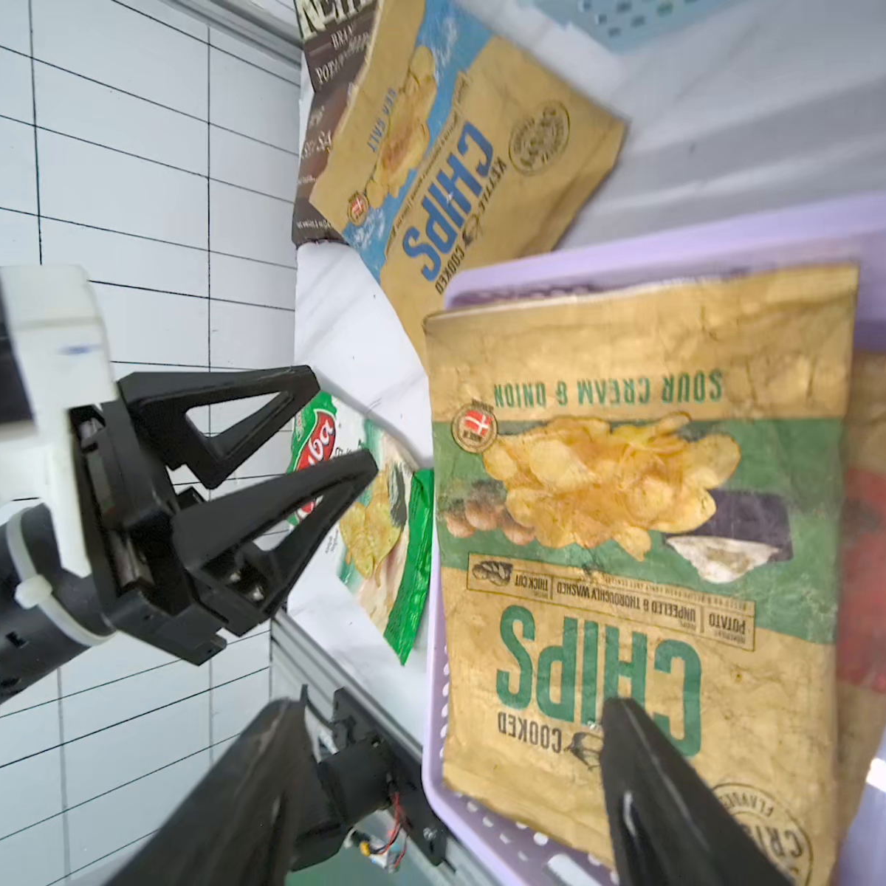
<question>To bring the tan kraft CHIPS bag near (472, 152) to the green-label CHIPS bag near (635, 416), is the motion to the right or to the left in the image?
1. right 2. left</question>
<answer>1</answer>
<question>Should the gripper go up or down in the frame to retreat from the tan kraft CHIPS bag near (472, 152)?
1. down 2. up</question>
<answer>1</answer>
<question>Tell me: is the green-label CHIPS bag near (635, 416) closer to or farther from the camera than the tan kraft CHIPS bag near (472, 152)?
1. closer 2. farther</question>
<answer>1</answer>
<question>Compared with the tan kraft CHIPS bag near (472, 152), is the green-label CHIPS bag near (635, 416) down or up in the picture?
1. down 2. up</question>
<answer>1</answer>
